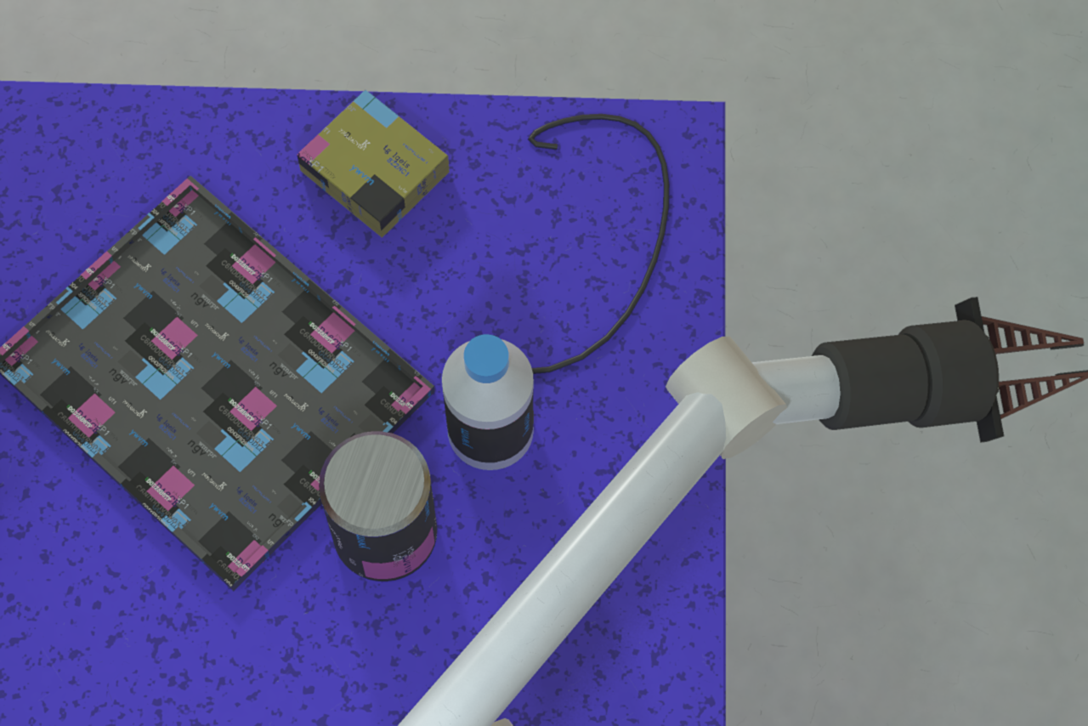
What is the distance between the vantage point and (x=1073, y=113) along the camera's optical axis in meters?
2.62

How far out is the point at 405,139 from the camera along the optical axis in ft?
5.21

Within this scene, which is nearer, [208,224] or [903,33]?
[208,224]

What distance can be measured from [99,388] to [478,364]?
0.31m

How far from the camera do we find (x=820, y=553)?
2.40 meters

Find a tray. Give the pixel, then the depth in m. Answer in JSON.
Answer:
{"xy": [209, 378], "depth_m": 1.538}

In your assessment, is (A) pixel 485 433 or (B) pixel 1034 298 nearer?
(A) pixel 485 433

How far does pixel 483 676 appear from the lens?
3.926 ft

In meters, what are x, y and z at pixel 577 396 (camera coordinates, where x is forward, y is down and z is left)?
(1.536, 0.024, -0.024)

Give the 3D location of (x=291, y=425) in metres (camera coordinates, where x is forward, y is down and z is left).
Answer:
(1.524, 0.045, 0.182)

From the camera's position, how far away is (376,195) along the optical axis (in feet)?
5.15

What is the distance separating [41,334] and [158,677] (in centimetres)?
27.7

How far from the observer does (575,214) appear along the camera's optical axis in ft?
5.23

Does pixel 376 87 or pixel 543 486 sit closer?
pixel 543 486

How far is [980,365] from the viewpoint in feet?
4.46

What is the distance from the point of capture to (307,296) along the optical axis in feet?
5.13

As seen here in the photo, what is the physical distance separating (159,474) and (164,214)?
20.8cm

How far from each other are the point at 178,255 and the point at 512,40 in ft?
3.80
